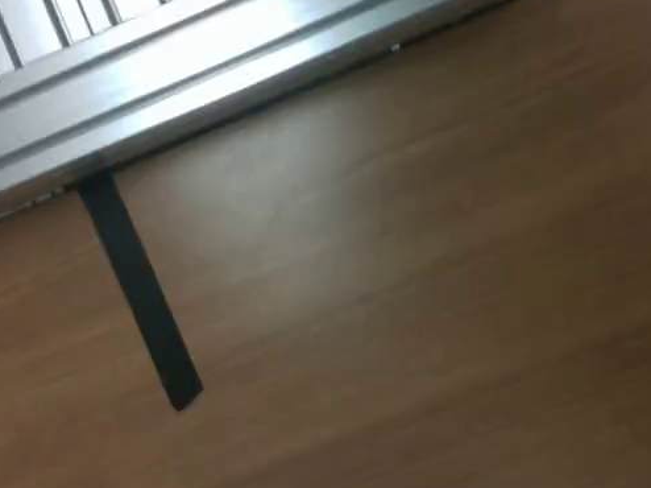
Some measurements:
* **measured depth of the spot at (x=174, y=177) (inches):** 20
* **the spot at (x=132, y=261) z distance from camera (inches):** 20
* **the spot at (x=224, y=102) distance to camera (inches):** 18
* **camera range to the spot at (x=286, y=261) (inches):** 20
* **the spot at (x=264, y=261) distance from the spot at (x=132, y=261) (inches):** 3
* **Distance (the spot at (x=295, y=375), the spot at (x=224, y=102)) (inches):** 7
